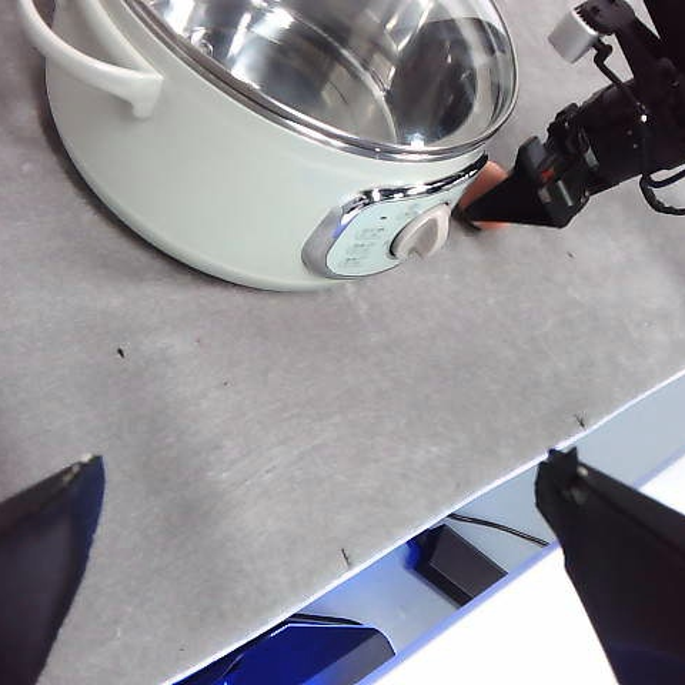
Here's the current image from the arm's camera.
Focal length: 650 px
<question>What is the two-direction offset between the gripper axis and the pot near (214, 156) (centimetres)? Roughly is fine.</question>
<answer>You'd move 5 centimetres to the left and 5 centimetres up.</answer>
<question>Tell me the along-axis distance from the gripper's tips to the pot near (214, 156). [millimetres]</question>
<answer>Looks like 185 millimetres.</answer>
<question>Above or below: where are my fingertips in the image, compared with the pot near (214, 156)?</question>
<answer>In the image, the fingertips are below the pot near (214, 156).</answer>
